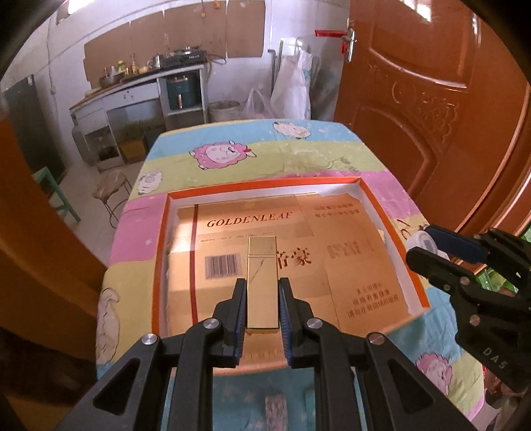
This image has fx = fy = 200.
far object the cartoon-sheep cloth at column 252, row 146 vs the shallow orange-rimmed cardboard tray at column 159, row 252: cartoon-sheep cloth
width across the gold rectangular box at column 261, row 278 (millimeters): 17
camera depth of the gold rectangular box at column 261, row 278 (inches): 4.5
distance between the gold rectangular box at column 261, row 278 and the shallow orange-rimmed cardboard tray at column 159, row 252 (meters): 0.151
